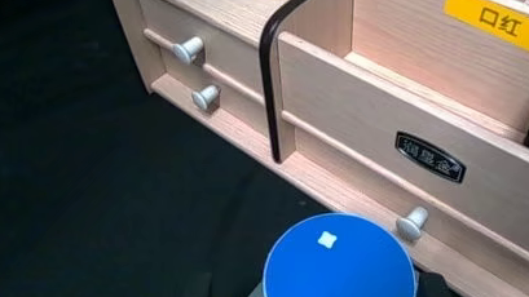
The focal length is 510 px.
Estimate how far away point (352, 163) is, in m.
0.243
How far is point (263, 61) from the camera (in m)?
0.227
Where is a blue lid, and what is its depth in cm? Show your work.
Location: (339, 279)
Edge pixels: (263, 284), (414, 284)
Size in pixels = 414 − 263 = 151 px
Actual size ≈ 5.2 cm
Depth = focal length × actual size / size in pixels = 510 × 5.2 / 151 = 17.6 cm
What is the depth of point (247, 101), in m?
0.274
